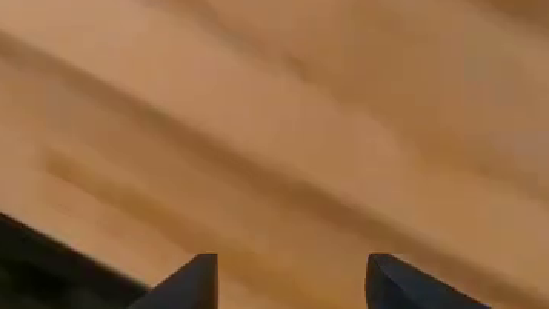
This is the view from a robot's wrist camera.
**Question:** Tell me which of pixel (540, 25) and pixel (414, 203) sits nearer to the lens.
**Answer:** Looks like pixel (540, 25).

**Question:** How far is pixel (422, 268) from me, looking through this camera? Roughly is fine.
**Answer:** Estimated at 22 centimetres.

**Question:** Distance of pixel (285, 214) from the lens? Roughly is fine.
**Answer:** Estimated at 22 centimetres.

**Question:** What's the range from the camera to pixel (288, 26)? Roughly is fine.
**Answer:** I'd say 19 centimetres.

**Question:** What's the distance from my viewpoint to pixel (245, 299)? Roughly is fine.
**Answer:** Pixel (245, 299) sits about 25 centimetres away.

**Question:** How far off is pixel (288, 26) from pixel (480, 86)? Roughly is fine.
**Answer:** Around 7 centimetres.

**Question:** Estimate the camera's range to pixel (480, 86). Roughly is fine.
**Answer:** The camera is 19 centimetres from pixel (480, 86).

